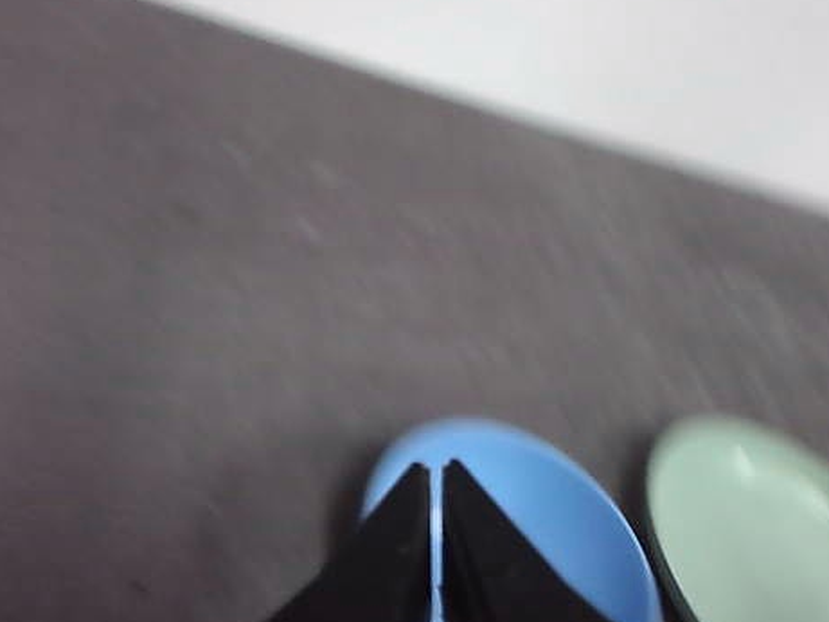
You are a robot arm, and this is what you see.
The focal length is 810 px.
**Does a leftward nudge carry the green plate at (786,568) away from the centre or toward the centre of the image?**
toward the centre

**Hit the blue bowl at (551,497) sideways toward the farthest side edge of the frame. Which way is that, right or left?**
left

